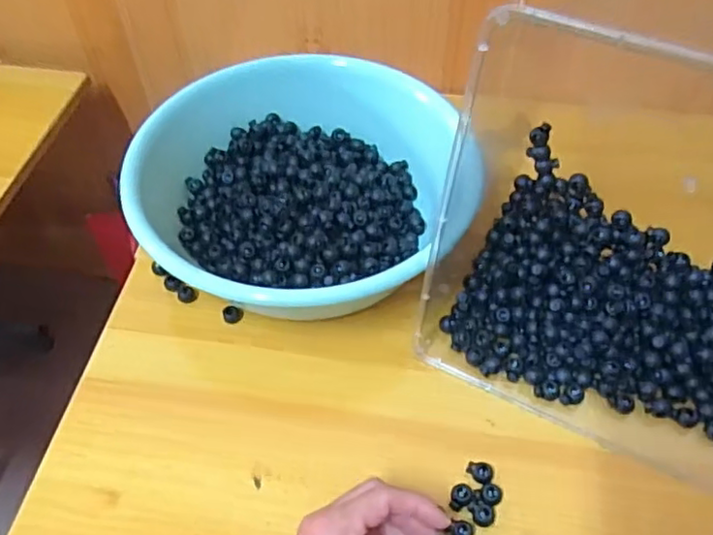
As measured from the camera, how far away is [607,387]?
49.8cm

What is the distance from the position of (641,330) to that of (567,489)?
5.59 inches

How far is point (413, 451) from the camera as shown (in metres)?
0.483

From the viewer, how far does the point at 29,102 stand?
0.702 metres

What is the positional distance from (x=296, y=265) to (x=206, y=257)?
0.086 metres

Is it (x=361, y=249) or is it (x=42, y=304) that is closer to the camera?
(x=361, y=249)

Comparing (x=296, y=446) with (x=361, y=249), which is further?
(x=361, y=249)

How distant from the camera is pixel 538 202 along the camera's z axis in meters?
0.526

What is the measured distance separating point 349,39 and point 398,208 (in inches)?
8.63

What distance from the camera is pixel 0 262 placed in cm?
111.1

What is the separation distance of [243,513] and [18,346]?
914 millimetres

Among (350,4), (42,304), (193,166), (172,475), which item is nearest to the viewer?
(172,475)

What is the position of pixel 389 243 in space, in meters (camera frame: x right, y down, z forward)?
(0.030, -0.021, 0.562)

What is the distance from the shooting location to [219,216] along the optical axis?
579mm

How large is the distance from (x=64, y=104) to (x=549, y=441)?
622 mm

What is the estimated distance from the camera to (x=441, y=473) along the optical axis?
0.468 meters

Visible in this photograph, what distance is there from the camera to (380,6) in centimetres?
65.5

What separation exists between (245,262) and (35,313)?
81.5 centimetres

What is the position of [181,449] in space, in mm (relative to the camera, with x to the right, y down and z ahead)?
(-134, 139, 482)

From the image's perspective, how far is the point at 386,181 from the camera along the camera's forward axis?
0.600 meters

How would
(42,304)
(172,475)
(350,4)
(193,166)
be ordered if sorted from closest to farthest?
(172,475)
(193,166)
(350,4)
(42,304)

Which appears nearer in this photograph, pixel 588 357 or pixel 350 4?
pixel 588 357

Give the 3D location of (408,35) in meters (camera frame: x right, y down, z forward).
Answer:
(0.055, -0.246, 0.670)
